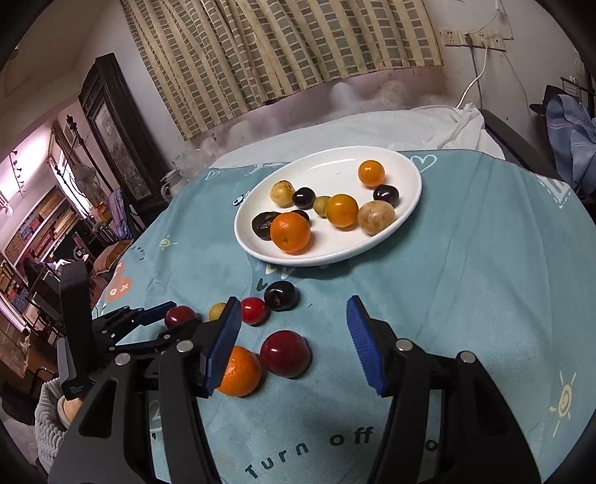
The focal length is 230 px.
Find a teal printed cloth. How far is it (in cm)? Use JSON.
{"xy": [489, 267], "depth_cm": 13.4}
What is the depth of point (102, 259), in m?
1.518
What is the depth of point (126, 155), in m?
1.267
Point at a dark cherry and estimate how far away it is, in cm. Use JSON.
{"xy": [280, 296], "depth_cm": 21.4}
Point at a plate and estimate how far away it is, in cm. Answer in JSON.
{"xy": [330, 172], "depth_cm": 37.2}
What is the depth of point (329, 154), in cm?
37.9
